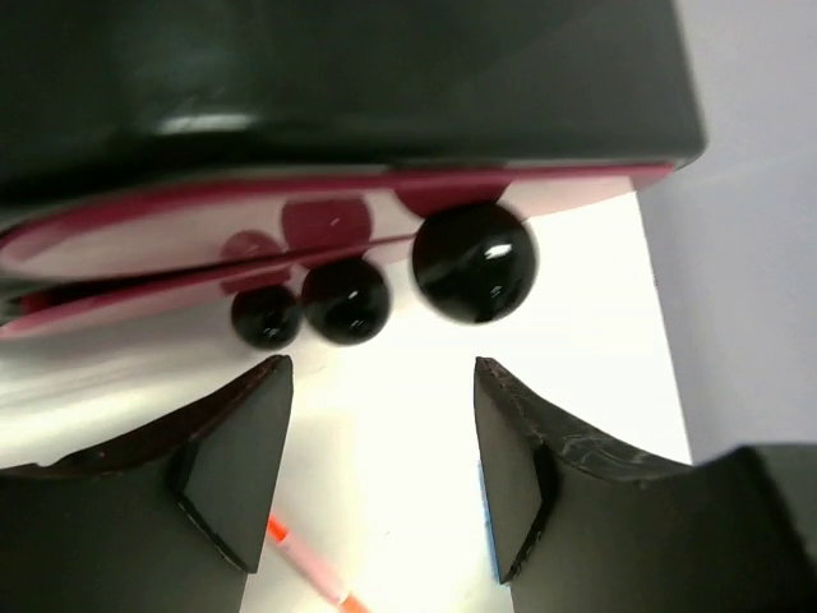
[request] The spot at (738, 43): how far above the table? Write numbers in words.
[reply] ten centimetres
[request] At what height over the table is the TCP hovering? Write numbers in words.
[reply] eleven centimetres
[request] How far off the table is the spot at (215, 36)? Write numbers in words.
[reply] eighteen centimetres
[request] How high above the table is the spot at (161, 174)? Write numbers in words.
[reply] eighteen centimetres
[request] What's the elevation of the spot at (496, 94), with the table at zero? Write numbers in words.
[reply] eighteen centimetres
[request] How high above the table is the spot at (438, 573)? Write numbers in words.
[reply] zero centimetres
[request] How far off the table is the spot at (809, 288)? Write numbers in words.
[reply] twelve centimetres
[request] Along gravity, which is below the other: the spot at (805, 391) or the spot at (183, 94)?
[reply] the spot at (805, 391)
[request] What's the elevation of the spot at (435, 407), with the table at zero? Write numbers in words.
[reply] zero centimetres
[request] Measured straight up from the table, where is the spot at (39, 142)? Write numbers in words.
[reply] eighteen centimetres
